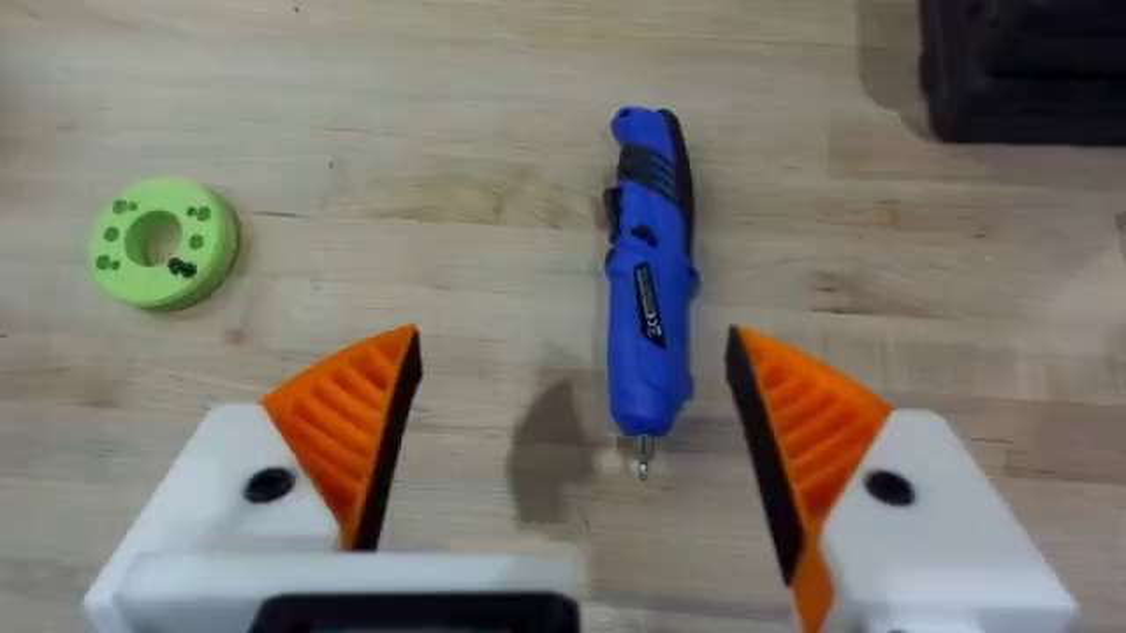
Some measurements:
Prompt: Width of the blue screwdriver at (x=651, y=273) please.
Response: Around 4.8cm.

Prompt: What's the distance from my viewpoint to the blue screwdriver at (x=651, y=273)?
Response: Around 37.3cm.

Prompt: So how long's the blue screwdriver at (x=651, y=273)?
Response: Around 20.2cm.

